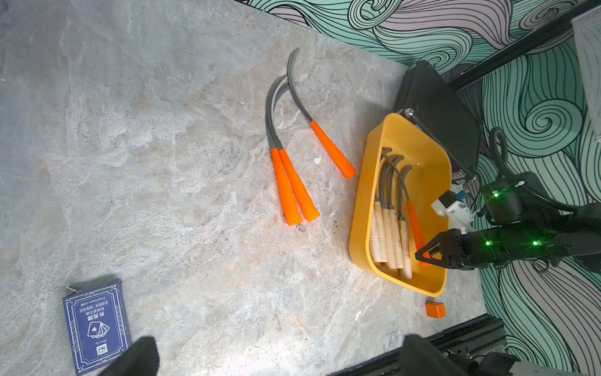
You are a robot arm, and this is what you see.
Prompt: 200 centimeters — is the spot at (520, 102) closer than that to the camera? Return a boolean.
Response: True

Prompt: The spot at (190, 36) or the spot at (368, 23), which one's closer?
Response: The spot at (190, 36)

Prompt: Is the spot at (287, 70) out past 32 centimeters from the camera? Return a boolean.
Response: True

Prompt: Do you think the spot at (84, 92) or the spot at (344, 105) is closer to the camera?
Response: The spot at (84, 92)

